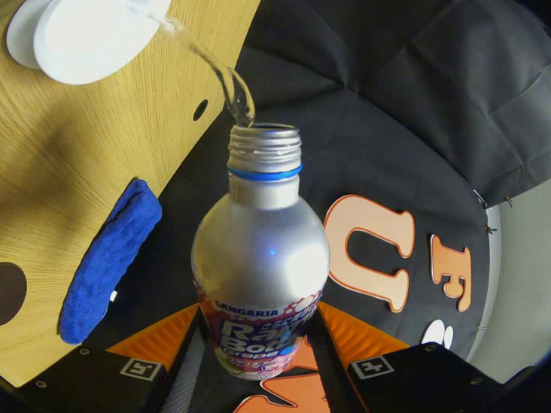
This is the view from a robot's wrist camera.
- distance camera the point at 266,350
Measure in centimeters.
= 10.1
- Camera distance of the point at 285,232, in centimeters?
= 8.2
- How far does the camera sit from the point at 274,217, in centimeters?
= 8.2
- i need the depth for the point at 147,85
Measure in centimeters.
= 21.3
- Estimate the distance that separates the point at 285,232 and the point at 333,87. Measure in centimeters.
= 66.7
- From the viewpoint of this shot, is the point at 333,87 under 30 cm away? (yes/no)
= no
